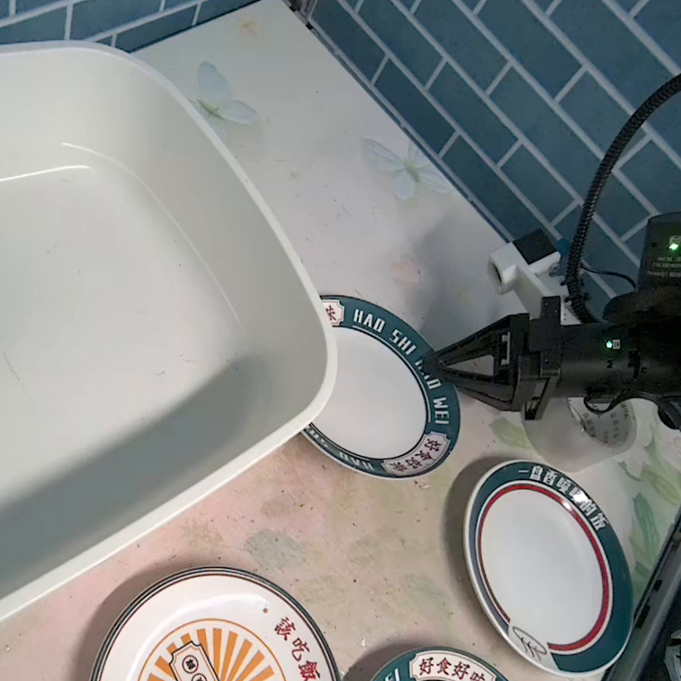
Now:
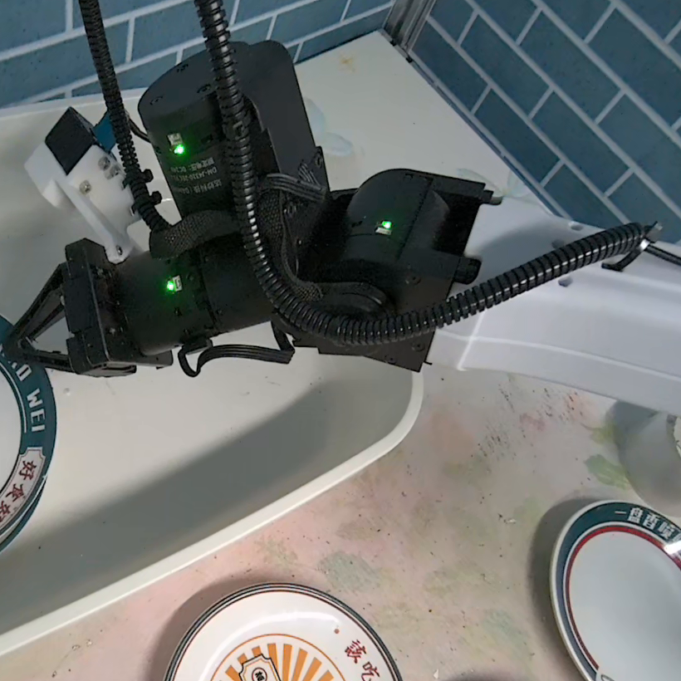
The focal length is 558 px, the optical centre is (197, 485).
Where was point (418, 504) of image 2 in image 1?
[339, 476]
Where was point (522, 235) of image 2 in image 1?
moved
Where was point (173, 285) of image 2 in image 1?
moved
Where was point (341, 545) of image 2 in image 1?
[266, 523]
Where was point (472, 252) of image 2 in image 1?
moved
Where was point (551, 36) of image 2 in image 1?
[442, 6]
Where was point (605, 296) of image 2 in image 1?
moved
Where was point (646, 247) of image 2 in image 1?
moved
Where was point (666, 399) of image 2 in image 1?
moved
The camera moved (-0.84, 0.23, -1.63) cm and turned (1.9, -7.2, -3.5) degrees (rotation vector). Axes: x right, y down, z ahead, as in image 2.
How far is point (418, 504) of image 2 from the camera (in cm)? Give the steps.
Same point in image 1: (339, 476)
Lens distortion: small
With the camera's turn undone = (339, 476) rotated by (-1.9, 7.2, 3.5) degrees = (416, 506)
Shift in x = 416 - 418 = -2 px, too small to triangulate
Depth by eye ≈ 47.2 cm
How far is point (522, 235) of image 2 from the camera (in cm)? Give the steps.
Same point in image 1: it moved, so can't triangulate
Depth by eye ≈ 24.3 cm
